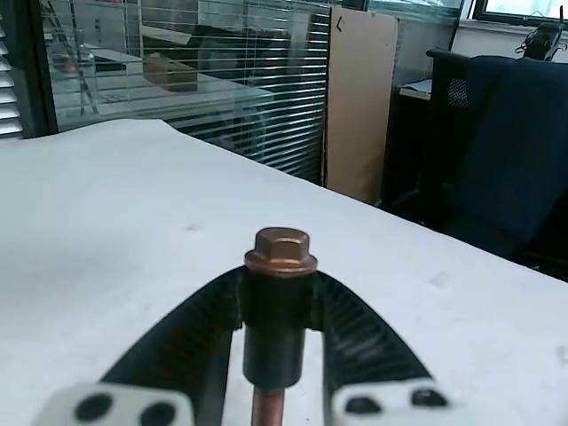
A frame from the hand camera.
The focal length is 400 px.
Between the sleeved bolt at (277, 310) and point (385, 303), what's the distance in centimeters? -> 23.0cm
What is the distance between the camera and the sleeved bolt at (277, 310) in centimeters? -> 12.6cm
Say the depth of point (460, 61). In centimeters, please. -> 55.9cm
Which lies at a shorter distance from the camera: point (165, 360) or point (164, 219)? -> point (165, 360)
